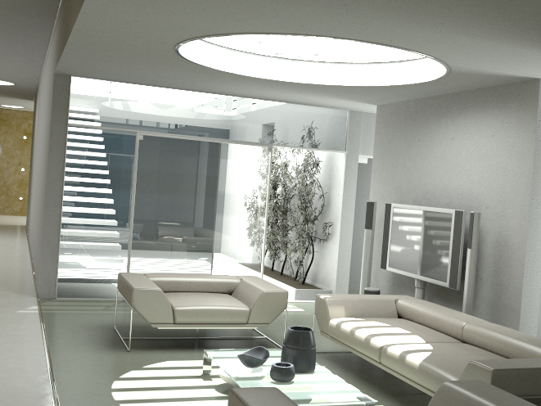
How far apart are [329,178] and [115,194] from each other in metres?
3.16

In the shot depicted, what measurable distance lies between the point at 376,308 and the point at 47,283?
13.9 ft

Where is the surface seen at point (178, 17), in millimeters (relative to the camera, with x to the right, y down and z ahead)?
(-644, -1308, 5173)

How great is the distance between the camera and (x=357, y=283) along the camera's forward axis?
1047 centimetres

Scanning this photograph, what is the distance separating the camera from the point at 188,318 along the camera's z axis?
6638mm

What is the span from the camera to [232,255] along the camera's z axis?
31.5 ft

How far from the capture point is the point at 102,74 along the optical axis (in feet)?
27.9

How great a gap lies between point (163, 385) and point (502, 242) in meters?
3.35

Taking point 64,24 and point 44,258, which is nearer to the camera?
point 64,24

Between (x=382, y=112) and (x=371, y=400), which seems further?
(x=382, y=112)

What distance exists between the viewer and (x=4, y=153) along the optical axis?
900 inches

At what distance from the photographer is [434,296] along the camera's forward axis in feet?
25.4

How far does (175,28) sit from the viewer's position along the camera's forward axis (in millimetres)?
5554

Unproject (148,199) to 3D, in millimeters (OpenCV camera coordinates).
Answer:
(-1525, -45, 9202)

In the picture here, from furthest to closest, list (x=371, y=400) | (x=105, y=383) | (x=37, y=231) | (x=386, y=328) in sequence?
(x=37, y=231) > (x=386, y=328) > (x=105, y=383) > (x=371, y=400)

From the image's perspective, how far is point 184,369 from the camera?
237 inches

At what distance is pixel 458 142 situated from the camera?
7.48 metres

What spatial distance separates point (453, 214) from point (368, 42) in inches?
93.8

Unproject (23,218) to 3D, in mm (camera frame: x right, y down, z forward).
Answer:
(-7318, 476, 21964)

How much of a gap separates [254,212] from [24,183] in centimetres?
1536

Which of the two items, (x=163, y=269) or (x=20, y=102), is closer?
(x=163, y=269)

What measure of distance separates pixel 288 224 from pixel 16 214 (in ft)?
45.8

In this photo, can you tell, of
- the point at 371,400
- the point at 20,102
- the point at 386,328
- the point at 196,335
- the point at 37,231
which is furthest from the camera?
the point at 20,102
